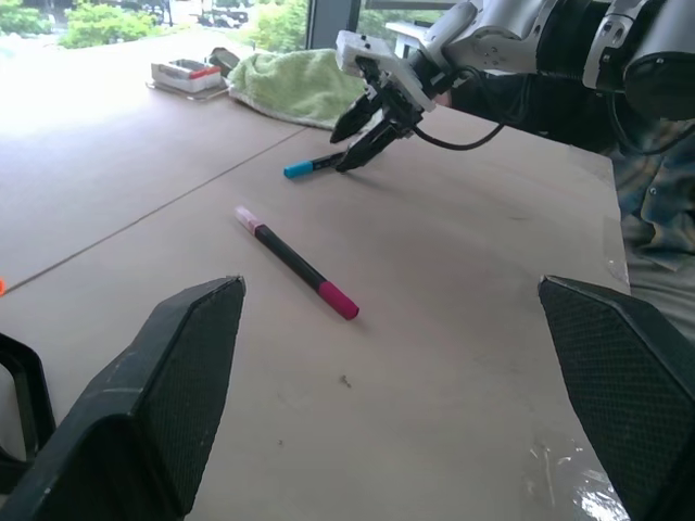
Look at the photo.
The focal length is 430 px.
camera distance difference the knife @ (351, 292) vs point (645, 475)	Not in frame.
front-most of the pink-ended pen, point (16, 152)	The pink-ended pen.
point (566, 204) z distance from camera	0.467 meters.
